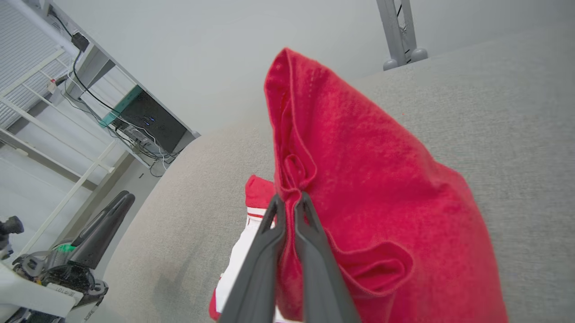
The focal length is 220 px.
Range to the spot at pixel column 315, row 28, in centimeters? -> Roughly 59.0cm from the viewpoint.
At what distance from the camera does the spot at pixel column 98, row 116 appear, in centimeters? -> Around 131.5cm.
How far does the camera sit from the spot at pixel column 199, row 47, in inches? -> Looks like 28.8in.
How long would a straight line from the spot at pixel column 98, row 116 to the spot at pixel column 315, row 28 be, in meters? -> Roughly 1.434m.
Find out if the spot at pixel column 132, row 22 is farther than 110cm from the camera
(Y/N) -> N
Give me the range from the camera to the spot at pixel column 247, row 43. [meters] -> I'd estimate 0.676m.
